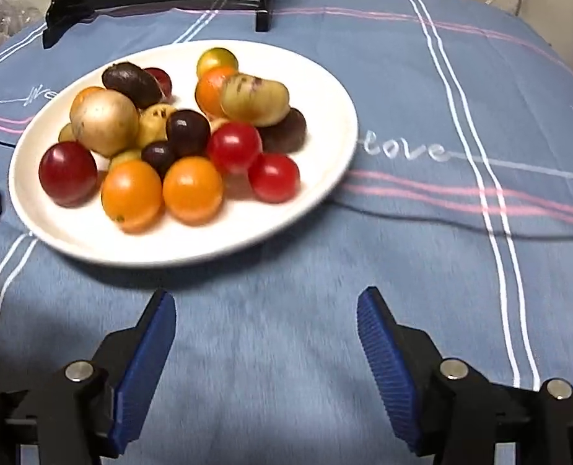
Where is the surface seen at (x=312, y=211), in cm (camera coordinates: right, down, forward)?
(1.6, -1.3, 23.7)

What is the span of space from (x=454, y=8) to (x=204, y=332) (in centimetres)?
57.8

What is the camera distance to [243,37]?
0.43 meters

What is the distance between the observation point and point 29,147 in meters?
0.24

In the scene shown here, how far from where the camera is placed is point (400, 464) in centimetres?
14.2

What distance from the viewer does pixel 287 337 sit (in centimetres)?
18.1

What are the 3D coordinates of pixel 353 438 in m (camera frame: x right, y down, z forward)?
(0.030, 0.092, 0.151)

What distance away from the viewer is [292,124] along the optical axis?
25.5 cm

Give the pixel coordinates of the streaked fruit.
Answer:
(256, 100)

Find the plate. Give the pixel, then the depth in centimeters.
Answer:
[324, 93], 28.2 centimeters

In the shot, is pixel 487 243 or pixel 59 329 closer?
pixel 59 329

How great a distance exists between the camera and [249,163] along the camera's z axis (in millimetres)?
213

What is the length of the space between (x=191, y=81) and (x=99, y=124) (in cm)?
13.8

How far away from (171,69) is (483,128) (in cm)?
29.0

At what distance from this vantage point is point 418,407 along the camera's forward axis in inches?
2.81

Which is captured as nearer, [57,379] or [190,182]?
[57,379]

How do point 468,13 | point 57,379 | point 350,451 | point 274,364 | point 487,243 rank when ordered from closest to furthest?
point 57,379
point 350,451
point 274,364
point 487,243
point 468,13

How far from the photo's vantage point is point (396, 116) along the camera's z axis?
0.985ft

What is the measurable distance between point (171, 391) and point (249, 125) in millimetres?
150
